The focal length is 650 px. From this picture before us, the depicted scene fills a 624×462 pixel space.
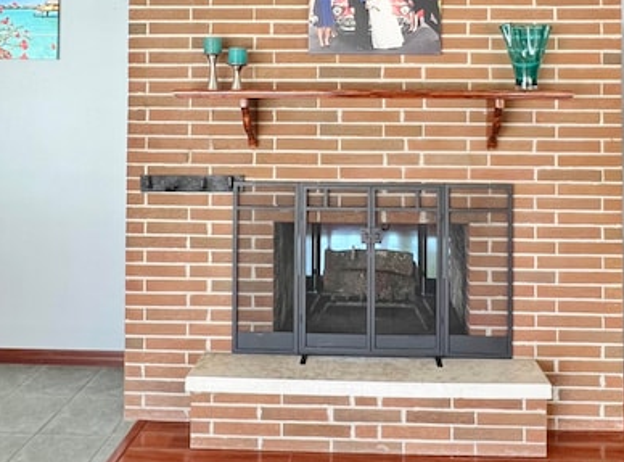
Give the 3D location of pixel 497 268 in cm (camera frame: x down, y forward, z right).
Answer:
(15, 258, 75)

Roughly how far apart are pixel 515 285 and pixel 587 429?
629 mm

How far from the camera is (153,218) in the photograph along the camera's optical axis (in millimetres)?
2744

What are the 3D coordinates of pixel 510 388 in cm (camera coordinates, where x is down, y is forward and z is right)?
(56, 232, 71)

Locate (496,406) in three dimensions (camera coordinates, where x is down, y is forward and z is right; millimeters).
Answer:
(632, 2355, 668)

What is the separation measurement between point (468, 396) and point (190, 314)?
1.15m

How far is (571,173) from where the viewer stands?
2487mm

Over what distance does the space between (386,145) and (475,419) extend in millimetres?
1082

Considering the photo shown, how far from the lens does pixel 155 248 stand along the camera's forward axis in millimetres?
2755

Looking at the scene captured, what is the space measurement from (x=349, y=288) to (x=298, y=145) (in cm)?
62

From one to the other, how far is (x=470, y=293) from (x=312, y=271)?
649 mm

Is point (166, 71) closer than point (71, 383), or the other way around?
point (166, 71)

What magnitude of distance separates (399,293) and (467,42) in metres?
1.05

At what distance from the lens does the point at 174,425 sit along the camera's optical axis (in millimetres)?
2738

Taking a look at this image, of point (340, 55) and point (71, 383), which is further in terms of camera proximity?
point (71, 383)

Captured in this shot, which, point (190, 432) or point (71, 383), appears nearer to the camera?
point (190, 432)

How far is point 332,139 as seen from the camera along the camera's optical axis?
8.55 feet

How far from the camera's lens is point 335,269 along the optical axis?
2.71 m

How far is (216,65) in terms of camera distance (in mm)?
2616

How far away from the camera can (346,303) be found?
271 cm

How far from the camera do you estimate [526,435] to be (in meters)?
2.35
